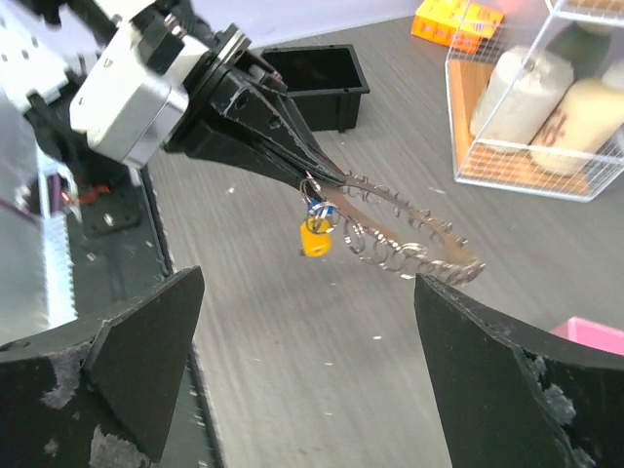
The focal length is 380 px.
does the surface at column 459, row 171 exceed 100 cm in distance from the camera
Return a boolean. False
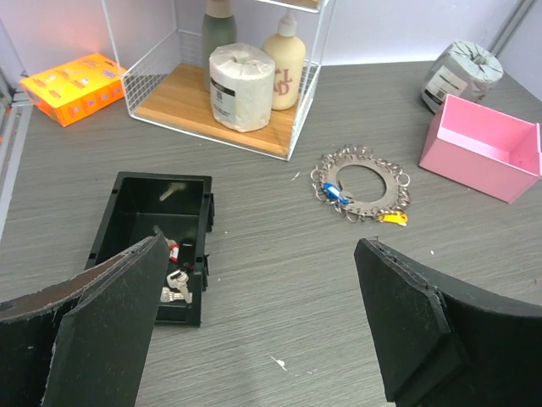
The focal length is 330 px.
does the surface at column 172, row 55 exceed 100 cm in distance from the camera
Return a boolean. False
